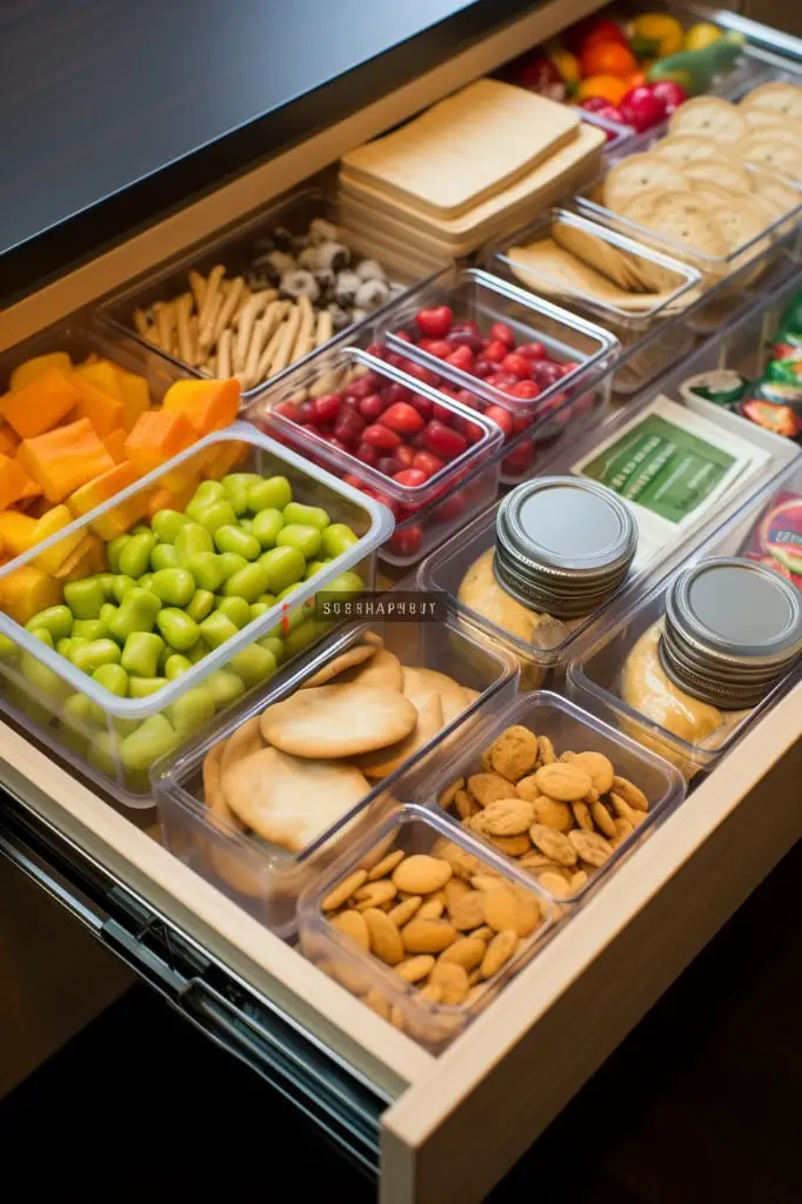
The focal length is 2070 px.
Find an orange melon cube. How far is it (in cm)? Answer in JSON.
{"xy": [64, 459], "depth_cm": 90.4}
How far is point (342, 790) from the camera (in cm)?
81.8
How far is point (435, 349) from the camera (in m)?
1.00
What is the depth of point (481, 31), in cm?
106.5
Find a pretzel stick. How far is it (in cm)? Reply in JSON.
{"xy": [209, 307], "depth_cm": 101.3}
